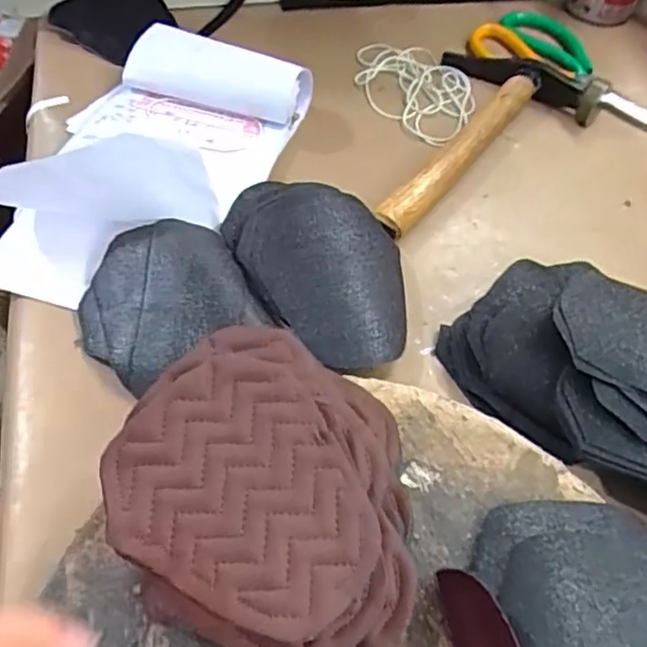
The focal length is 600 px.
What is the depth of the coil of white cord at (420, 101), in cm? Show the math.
Edges: (357, 52), (467, 121)
Real size ≈ 10.8 cm
Apparent size = √((467 − 357)² + (121 − 52)²) = 130 px
Depth = focal length × real size ÷ apparent size = 600 × 10.8 ÷ 130 = 49.8 cm
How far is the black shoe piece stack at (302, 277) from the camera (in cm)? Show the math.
Edges: (263, 182), (393, 361)
Real size ≈ 13.0 cm
Apparent size = √((393 − 263)² + (361 − 182)²) = 221 px
Depth = focal length × real size ÷ apparent size = 600 × 13.0 ÷ 221 = 35.3 cm
